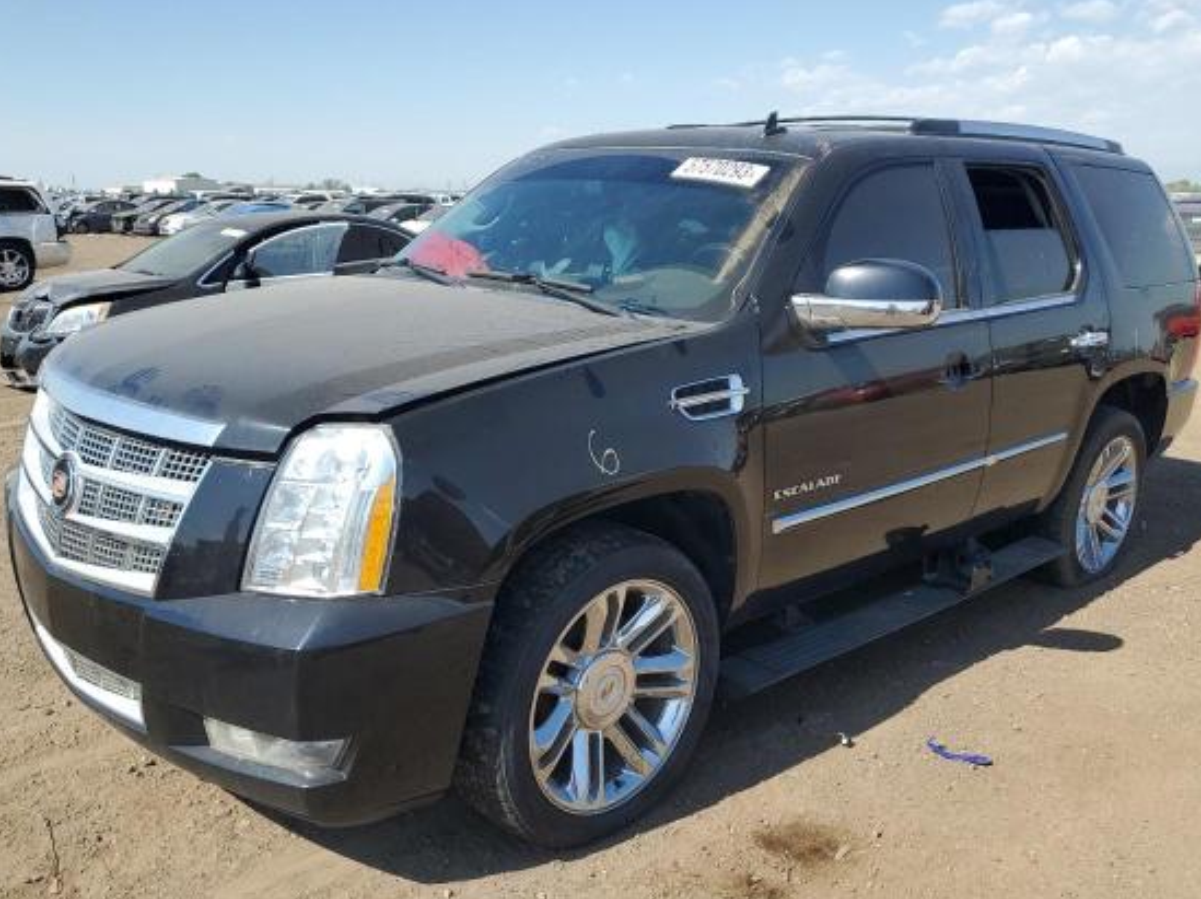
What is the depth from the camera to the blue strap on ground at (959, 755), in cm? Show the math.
Edges: (925, 743), (993, 764)
Physical size across the view ~ 23.1 cm
Size in pixels = sqrt((993 - 925)**2 + (764 - 743)**2) = 71 px
Focal length ~ 1120 px
Distance = focal length * physical size / size in pixels = 1120 * 23.1 / 71 = 364.4 cm
